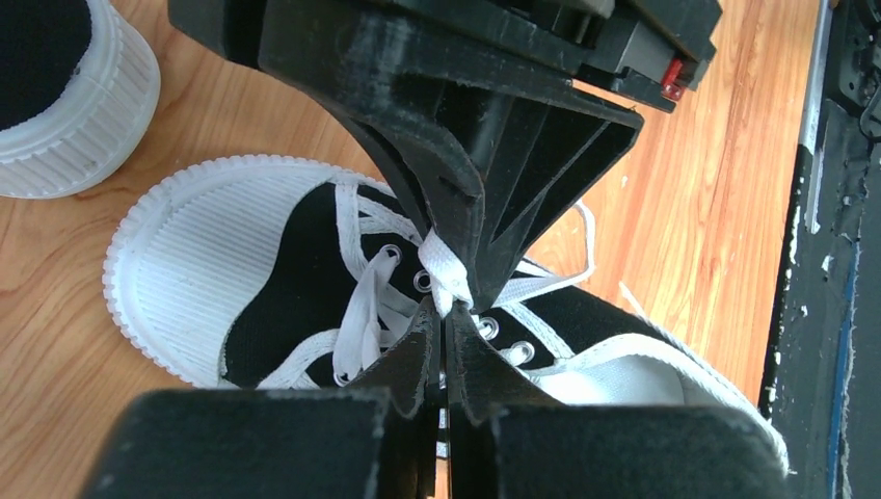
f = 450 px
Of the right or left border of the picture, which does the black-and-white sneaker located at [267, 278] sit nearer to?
Left.
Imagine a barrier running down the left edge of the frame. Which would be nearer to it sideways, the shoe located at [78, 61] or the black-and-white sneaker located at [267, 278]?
The shoe.
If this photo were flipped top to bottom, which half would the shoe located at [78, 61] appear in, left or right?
Left.
